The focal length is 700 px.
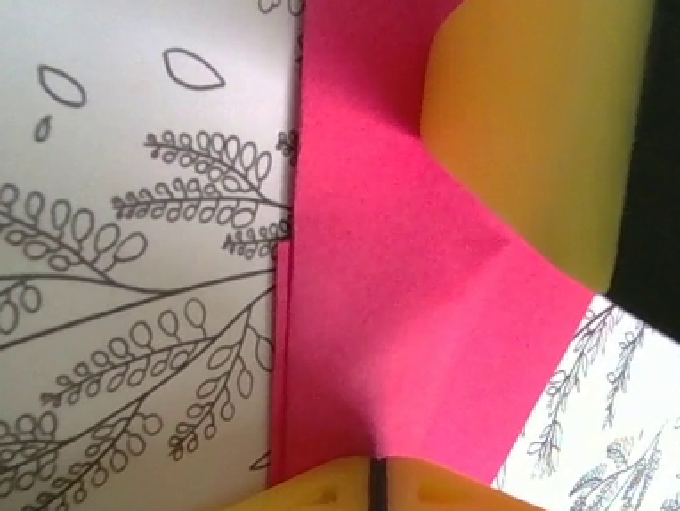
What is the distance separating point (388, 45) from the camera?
82mm

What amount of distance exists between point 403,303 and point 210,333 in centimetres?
2.8

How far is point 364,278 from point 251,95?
0.027m

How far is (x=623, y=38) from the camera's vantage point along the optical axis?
5.2 centimetres

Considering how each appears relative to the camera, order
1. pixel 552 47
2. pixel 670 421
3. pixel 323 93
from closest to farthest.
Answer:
pixel 552 47 → pixel 323 93 → pixel 670 421

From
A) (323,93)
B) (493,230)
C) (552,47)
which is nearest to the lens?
(552,47)

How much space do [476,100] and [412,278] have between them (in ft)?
0.095

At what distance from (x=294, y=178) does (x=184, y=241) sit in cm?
1.6

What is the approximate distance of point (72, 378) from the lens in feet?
0.214

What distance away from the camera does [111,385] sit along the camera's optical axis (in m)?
0.068

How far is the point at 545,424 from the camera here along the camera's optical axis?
0.451ft

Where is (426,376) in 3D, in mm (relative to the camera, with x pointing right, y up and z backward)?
(12, -17, -100)

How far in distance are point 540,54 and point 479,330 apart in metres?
0.057

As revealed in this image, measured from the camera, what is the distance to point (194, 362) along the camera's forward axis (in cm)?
7.5

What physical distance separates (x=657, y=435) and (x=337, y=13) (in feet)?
0.531

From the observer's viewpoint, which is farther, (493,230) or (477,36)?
(493,230)

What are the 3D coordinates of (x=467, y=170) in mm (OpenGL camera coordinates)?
(14, 9, -73)

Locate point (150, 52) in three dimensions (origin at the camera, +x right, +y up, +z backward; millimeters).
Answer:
(-18, 19, -65)

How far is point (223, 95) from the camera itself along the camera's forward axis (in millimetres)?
71

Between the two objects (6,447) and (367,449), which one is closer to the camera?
(6,447)

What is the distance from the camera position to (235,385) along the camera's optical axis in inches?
3.12

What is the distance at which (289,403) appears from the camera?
0.085 metres

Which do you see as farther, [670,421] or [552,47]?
[670,421]
